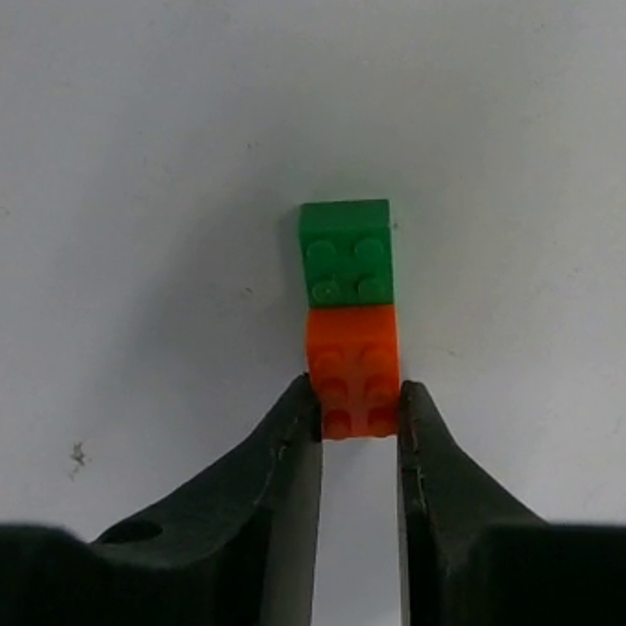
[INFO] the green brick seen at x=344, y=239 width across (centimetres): 1.5
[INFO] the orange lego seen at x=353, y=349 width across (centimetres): 1.6
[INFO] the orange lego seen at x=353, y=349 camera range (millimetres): 128
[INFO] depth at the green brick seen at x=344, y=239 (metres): 0.123
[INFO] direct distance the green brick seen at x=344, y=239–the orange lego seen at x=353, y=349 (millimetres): 20
